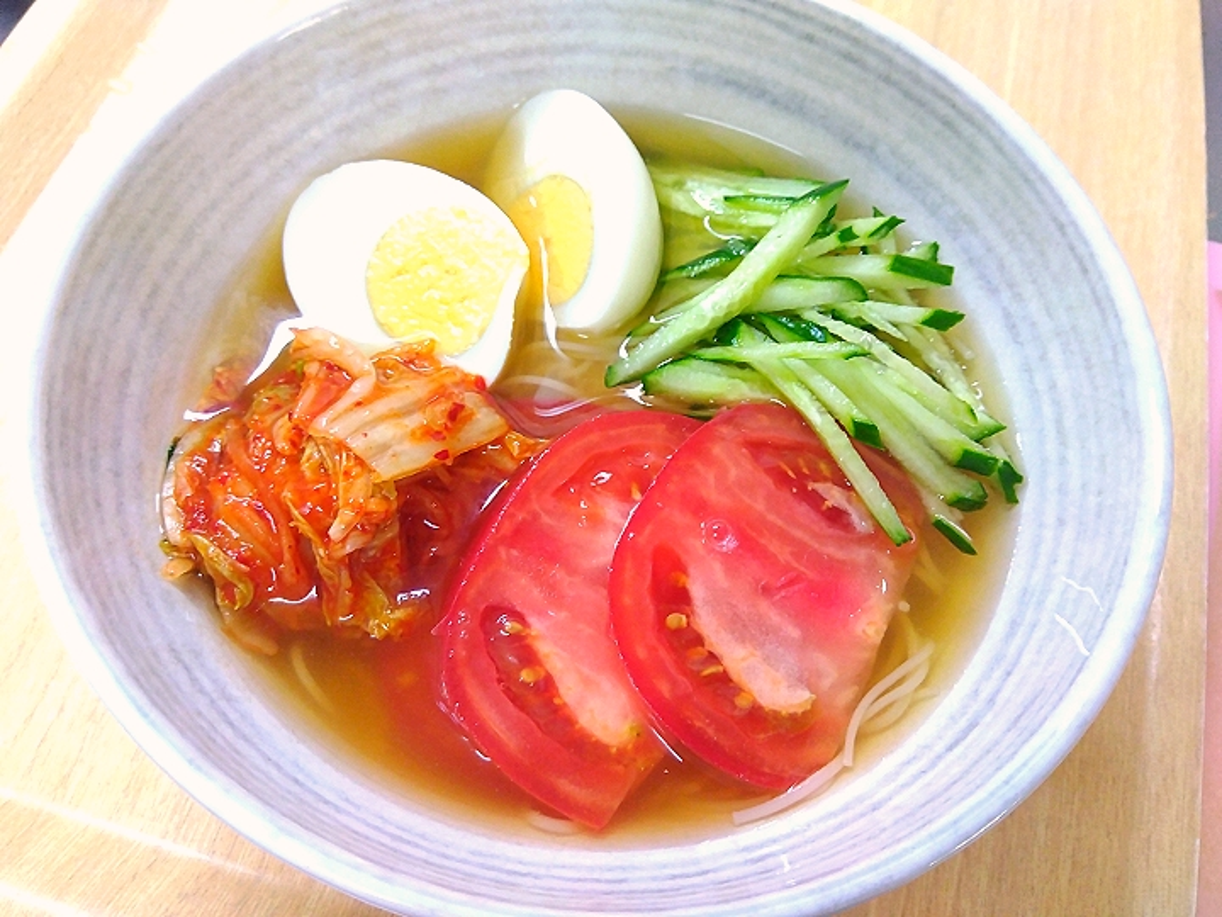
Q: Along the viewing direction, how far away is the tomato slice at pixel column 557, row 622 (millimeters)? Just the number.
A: 214
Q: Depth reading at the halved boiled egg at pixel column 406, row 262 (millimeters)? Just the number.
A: 247
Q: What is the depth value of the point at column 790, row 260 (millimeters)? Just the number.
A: 237
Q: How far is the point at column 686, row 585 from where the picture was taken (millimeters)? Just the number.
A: 211
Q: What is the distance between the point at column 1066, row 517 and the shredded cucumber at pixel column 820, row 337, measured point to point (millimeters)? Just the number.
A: 52
